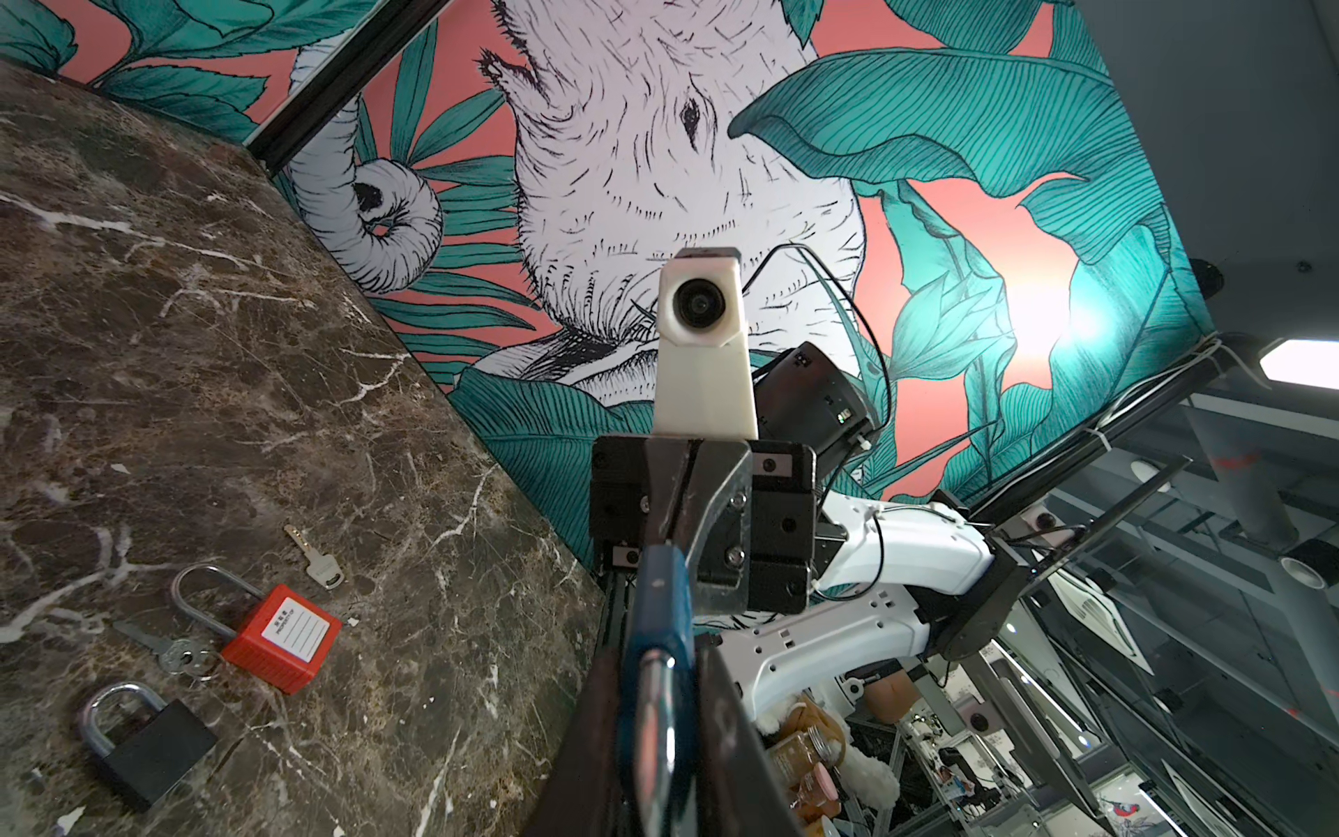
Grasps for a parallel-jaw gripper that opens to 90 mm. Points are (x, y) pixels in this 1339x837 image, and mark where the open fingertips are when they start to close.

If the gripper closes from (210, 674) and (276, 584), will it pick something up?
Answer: Yes

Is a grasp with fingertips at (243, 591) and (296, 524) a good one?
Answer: No

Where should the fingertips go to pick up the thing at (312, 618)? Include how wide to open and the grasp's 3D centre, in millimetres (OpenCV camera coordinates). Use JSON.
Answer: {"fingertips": [[195, 696], [280, 568]], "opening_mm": 83, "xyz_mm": [-238, 119, 271]}

